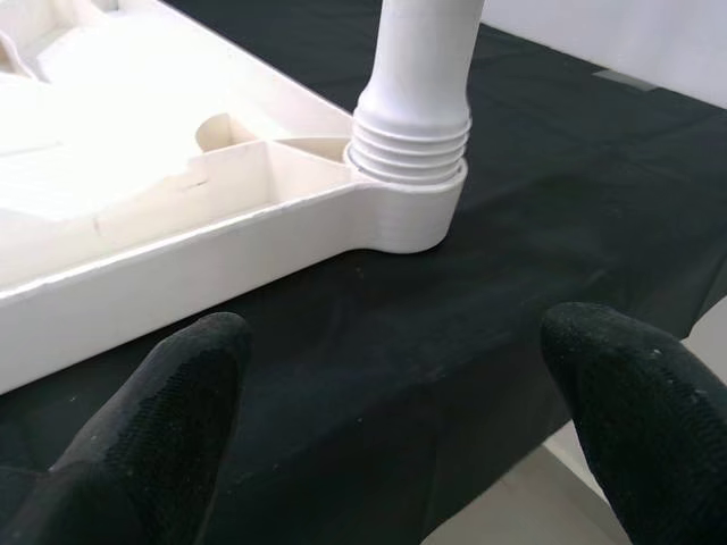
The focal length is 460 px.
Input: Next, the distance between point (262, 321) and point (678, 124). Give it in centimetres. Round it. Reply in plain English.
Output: Roughly 43 centimeters.
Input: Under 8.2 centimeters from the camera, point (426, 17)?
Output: No
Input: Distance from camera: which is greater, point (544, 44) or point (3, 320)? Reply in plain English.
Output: Point (544, 44) sits farther back.
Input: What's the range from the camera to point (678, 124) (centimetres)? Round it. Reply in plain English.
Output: About 41 centimeters from the camera.
